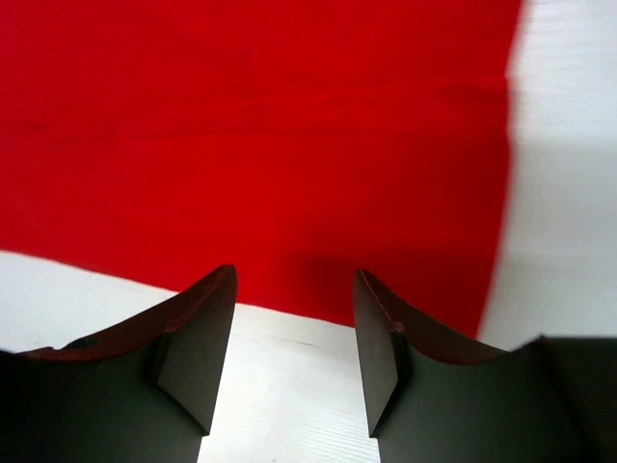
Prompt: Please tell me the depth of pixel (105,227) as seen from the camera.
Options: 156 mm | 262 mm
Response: 262 mm

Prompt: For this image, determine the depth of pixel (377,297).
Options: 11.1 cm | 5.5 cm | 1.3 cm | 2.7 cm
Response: 11.1 cm

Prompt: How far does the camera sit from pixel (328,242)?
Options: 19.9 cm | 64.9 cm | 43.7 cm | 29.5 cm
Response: 19.9 cm

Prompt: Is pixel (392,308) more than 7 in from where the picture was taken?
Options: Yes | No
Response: No

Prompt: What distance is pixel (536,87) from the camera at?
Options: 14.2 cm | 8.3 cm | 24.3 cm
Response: 14.2 cm

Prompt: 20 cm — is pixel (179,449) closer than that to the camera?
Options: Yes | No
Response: Yes

